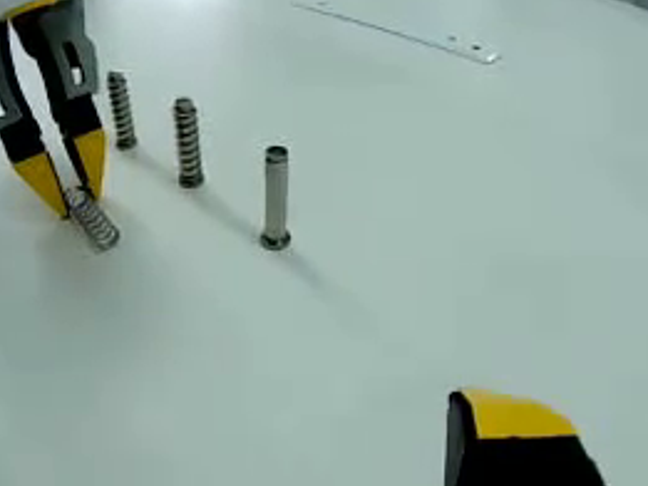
The spot at (x=428, y=450) is at a depth of 8.0 inches.
The camera's distance to the spot at (x=348, y=316) is greater than its distance to the spot at (x=70, y=385) by 1.9 inches.
The spot at (x=224, y=256) sits 11.1 inches from the camera.
The z-distance from the camera to the spot at (x=142, y=271) is 10.6 inches.
The camera's distance to the spot at (x=103, y=184) comes out to 11.8 inches.
Between the spot at (x=224, y=256) and the spot at (x=70, y=385), the distance is 4.3 inches.
The estimated depth of the spot at (x=448, y=214) from the camera is 12.7 inches.
